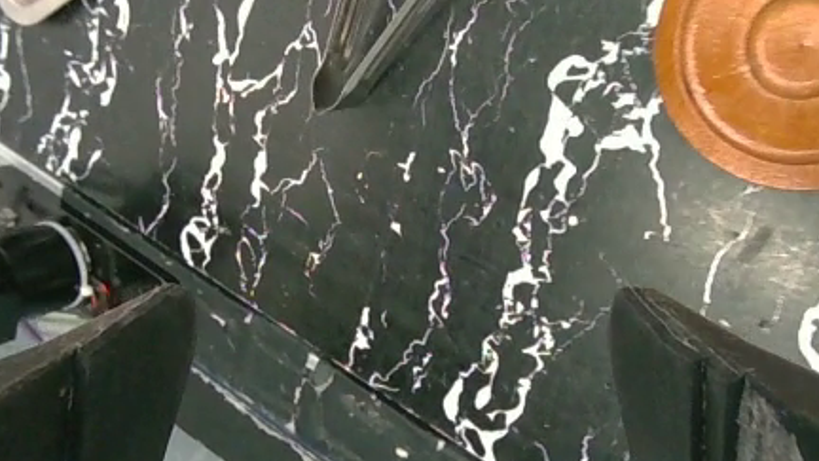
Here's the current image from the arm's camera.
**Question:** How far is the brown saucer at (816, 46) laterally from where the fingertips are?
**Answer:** right by 15.1 cm

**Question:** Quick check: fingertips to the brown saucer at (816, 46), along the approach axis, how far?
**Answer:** approx. 14.0 cm

